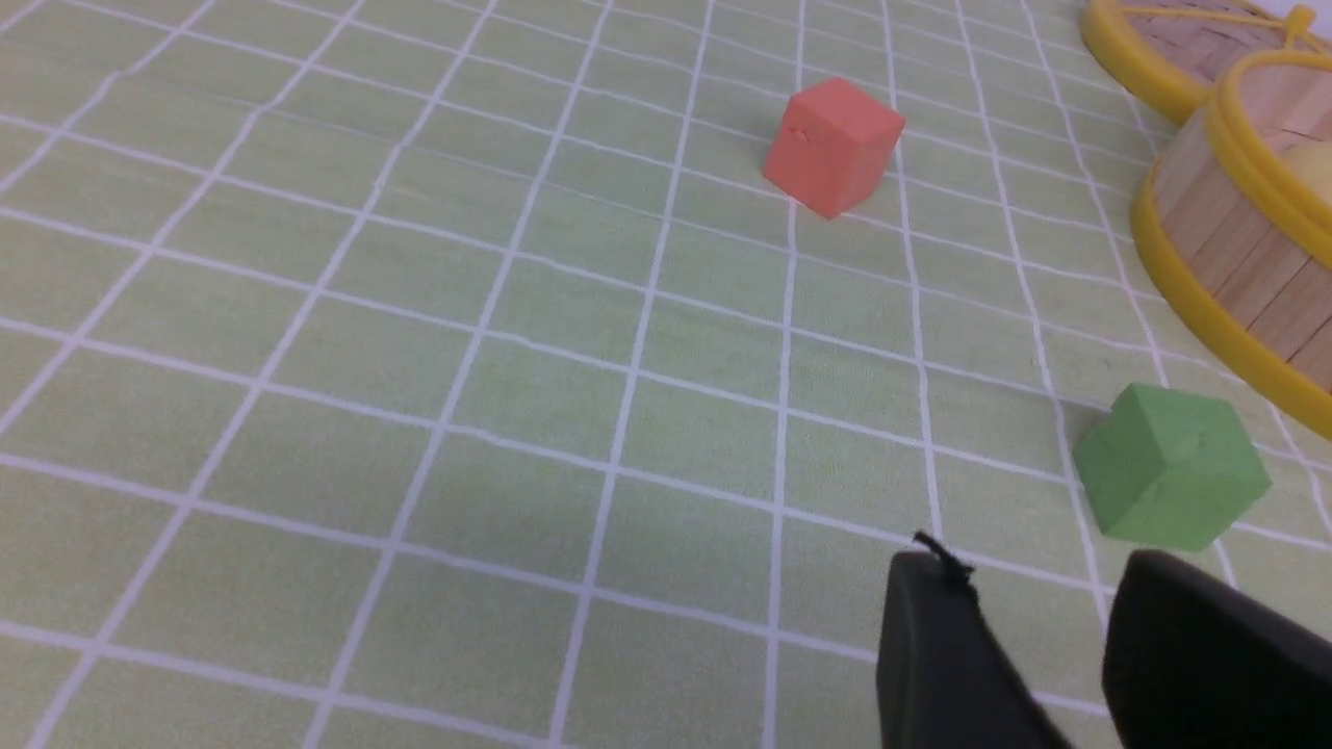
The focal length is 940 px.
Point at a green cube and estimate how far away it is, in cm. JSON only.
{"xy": [1171, 465], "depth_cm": 26.4}
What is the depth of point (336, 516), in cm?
22.8
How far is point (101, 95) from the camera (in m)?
0.313
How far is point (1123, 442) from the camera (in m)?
0.285
